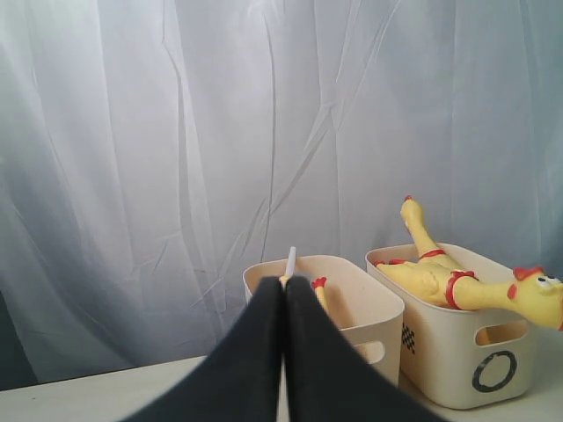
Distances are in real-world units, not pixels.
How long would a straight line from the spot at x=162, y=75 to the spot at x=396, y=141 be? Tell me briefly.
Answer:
My estimate is 17.8 inches.
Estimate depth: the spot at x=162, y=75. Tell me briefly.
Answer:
It's about 29.3 inches away.
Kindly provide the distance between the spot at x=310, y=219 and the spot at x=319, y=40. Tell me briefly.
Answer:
About 13.2 inches.
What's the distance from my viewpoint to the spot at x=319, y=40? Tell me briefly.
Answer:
The spot at x=319, y=40 sits about 30.6 inches away.
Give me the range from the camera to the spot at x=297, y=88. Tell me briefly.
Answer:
That's 31.1 inches.
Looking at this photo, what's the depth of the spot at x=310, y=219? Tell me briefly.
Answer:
Approximately 33.6 inches.
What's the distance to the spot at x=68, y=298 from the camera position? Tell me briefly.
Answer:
33.7 inches.
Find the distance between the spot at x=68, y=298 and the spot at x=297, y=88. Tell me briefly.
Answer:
~23.7 inches
